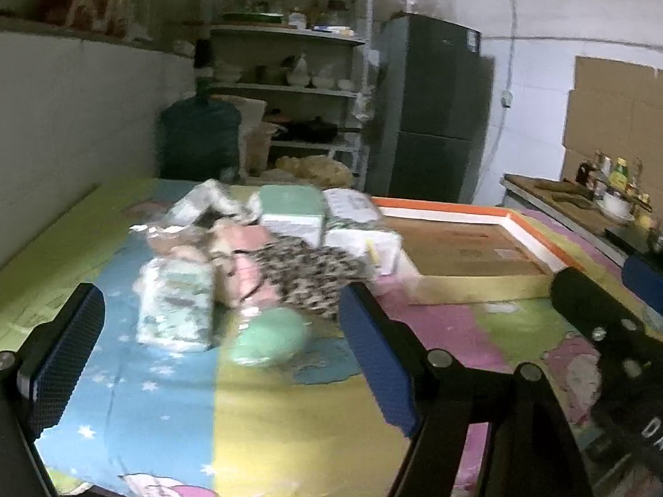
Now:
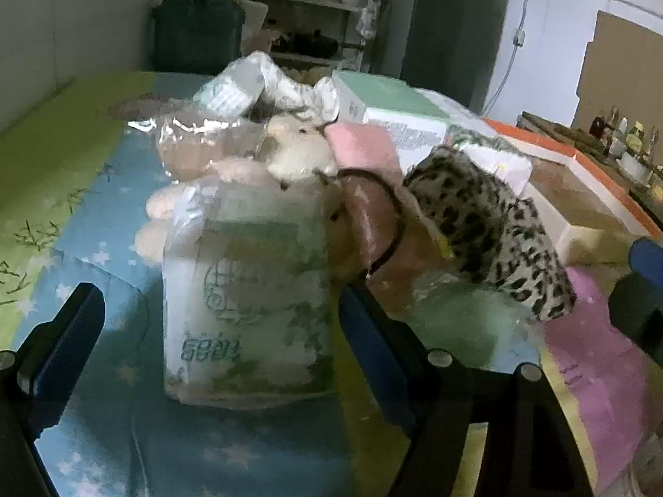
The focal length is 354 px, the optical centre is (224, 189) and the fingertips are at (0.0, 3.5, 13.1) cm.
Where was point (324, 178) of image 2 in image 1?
[226, 254]
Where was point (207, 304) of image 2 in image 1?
[155, 303]
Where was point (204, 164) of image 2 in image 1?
[170, 248]
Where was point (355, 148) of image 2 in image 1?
[242, 239]
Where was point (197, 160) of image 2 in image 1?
[167, 246]
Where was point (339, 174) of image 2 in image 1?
[233, 252]
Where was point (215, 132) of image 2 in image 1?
[175, 232]
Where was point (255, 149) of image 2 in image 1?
[195, 241]
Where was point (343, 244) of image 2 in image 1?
[233, 287]
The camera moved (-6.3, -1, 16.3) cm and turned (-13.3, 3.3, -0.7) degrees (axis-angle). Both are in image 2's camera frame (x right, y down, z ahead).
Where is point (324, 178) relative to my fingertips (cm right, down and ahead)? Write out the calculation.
Same point in image 1: (226, 254)
Lens distortion: small
With the camera's turn undone = (226, 254) rotated by (13.3, -3.3, 0.7) degrees = (205, 171)
Parallax in x = 205 - 324 = -119 px
Pixels from centre = 205 - 224 = -19 px
Depth = (focal length * move right - pixels from centre * move ahead) / parallax = (354 * (-6.3) - (-19) * 16.3) / (-119) = (-2230.2 - (-309.7)) / (-119) = -1920.5 / (-119) = 16.1 cm
Right of the camera ≈ 4.7 cm
Down from the camera ≈ -0.6 cm
From the fingertips = (right, down, depth) - fingertips = (4.7, -0.6, 16.1) - (0.0, 3.5, 13.1) = (4.7, -4.1, 3.0) cm
Would closing now pinch that exact spot? no
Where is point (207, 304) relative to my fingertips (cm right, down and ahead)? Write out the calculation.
Same point in image 1: (155, 303)
Lens distortion: too large to triangulate
Depth ≈ 10.4 cm
Right of the camera = (x - centre x) * depth / focal length = (207 - 224) * 10.4 / 354 = -0.5 cm
Down from the camera = (y - centre y) * depth / focal length = (304 - 189) * 10.4 / 354 = 3.4 cm
From the fingertips = (right, down, depth) - fingertips = (-0.5, 3.4, 10.4) - (0.0, 3.5, 13.1) = (-0.5, -0.1, -2.7) cm
Would closing now pinch that exact spot? maybe
